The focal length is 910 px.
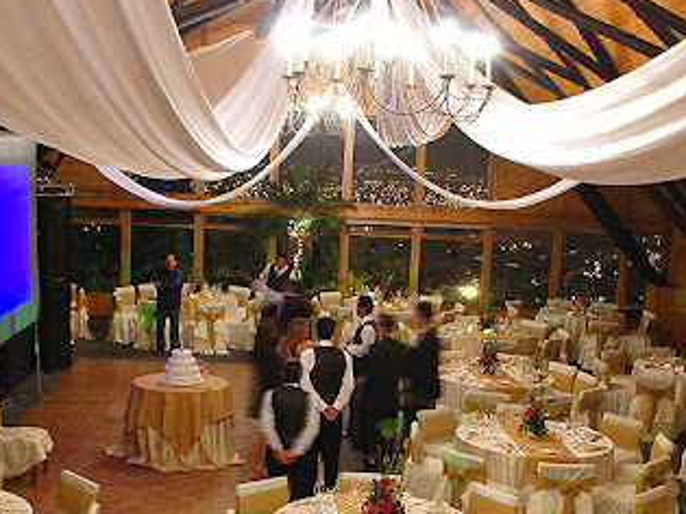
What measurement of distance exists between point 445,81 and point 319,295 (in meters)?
9.22

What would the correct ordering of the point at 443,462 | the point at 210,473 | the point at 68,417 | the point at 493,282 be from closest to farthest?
the point at 443,462, the point at 210,473, the point at 68,417, the point at 493,282

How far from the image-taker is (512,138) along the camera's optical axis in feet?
13.7

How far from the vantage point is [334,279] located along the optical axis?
14.5 m

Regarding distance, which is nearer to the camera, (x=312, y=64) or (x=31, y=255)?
(x=312, y=64)

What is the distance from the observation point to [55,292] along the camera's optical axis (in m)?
11.0

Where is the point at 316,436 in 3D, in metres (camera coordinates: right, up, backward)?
(-0.18, -1.27, -6.46)

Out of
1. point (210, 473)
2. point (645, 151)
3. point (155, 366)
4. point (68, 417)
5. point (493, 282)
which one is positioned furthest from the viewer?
point (493, 282)

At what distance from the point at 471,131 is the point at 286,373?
220cm

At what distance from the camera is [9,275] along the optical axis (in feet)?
23.6

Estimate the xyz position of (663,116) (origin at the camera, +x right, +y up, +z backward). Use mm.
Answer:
(935, 410, -2632)

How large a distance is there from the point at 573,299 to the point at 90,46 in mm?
12941

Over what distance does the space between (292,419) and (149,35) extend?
4316 millimetres

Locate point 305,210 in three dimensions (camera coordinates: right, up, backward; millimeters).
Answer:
(-562, 717, -13987)

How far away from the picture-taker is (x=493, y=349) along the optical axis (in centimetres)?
906

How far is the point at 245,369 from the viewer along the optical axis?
1162cm

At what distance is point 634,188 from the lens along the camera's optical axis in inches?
569

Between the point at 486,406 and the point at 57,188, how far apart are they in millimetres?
5699

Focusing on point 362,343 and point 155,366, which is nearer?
point 362,343

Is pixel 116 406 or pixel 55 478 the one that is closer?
pixel 55 478

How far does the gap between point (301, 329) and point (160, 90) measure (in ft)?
13.4

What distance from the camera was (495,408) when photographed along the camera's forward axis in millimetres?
7872

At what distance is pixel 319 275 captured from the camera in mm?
14351
